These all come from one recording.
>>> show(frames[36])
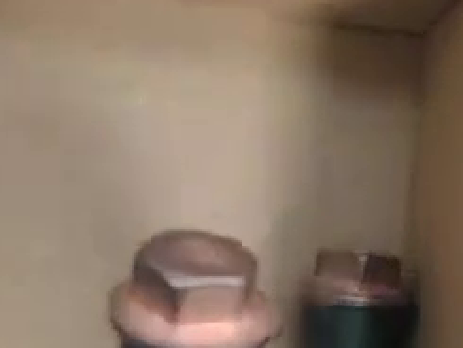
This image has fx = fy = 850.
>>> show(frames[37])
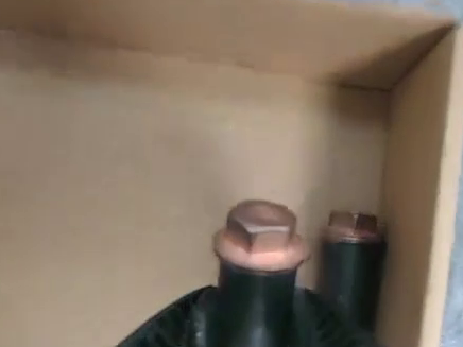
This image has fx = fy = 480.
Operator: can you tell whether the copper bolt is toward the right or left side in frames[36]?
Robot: right
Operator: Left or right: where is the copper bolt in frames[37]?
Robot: right
